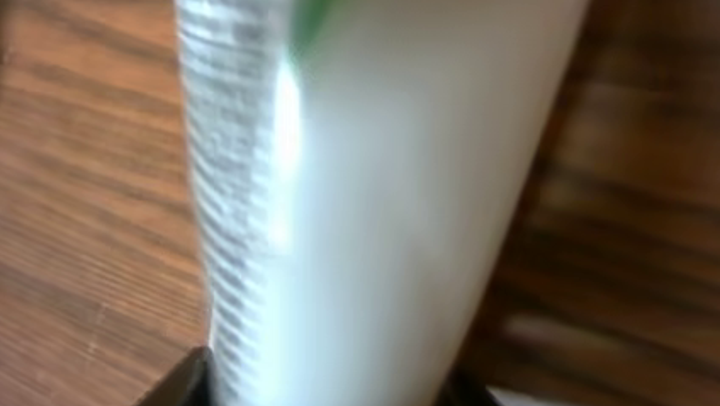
the spot at pixel (478, 77) camera depth = 75 mm
the spot at pixel (298, 405) distance from lens = 83 mm
camera range to the spot at pixel (520, 369) = 97 mm
distance from the spot at pixel (298, 405) to the spot at pixel (478, 77) = 54 mm
